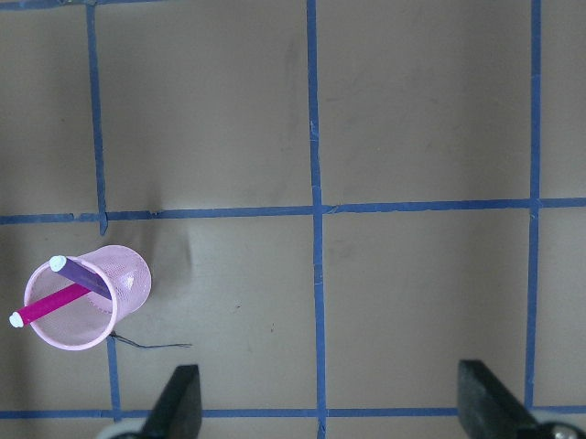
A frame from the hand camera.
The point at <207, 31> lies at roughly 46.5 cm from the camera.
The point at <374, 283> lies at roughly 48.4 cm from the camera.
The point at <108, 22> lies at roughly 46.9 cm from the camera.
The point at <417, 68> lies at roughly 45.9 cm from the camera.
